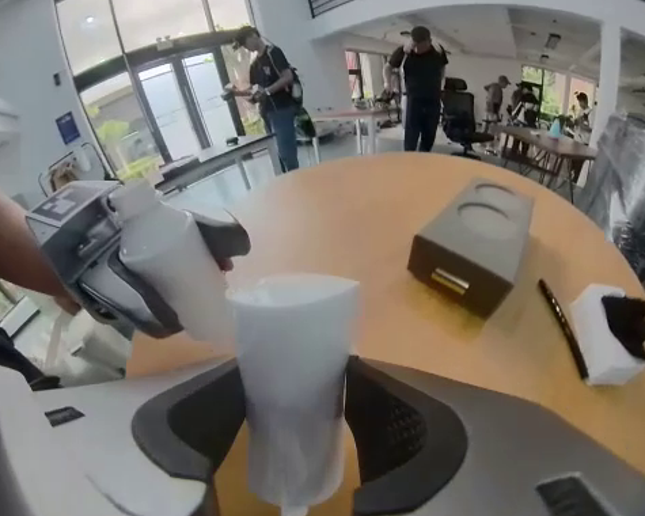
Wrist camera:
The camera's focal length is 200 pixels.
(1) Which one's nearer, the spot at pixel (182, 125) or the spot at pixel (475, 140)?
Solution: spot at pixel (475, 140)
(2) Can you tell me whether the spot at pixel (321, 185) or the spot at pixel (337, 203) is closer to the camera?
Solution: spot at pixel (337, 203)
(3) What's nearer the camera in this picture, the spot at pixel (311, 211) or the spot at pixel (292, 179)?
Solution: spot at pixel (311, 211)
